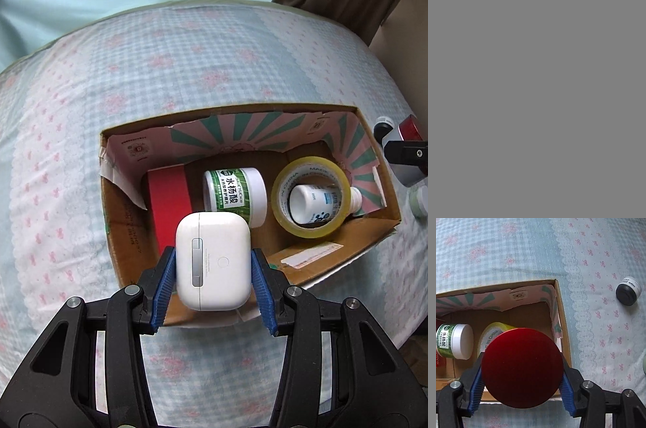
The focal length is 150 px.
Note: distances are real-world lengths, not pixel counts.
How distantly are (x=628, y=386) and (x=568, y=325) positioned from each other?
217mm

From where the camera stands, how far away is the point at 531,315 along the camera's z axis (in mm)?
293

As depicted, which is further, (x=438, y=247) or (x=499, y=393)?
(x=438, y=247)

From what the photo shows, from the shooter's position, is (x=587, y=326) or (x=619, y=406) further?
(x=587, y=326)

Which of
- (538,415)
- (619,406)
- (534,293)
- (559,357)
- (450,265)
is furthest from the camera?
(450,265)

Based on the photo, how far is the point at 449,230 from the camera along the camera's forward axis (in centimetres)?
31.2

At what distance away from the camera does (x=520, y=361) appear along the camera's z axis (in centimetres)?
8.6

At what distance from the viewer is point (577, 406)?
64 mm

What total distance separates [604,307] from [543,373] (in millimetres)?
268

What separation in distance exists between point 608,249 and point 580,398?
0.38m

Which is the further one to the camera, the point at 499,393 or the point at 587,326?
the point at 587,326

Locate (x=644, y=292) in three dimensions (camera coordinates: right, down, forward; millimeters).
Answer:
(277, -77, 314)

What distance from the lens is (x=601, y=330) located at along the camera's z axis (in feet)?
0.99

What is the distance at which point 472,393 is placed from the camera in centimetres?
6.5

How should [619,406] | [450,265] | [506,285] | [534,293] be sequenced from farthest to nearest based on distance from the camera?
1. [450,265]
2. [534,293]
3. [506,285]
4. [619,406]

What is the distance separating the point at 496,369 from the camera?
0.273ft

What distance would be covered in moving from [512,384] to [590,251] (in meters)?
0.35

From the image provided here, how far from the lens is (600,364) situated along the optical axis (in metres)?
0.29

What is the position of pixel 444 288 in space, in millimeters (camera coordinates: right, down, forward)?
(-228, -84, 291)

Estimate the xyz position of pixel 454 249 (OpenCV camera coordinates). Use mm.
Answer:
(-224, -199, 304)

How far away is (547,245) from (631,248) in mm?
253

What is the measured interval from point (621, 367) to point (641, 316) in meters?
0.13

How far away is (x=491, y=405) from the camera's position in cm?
26.7
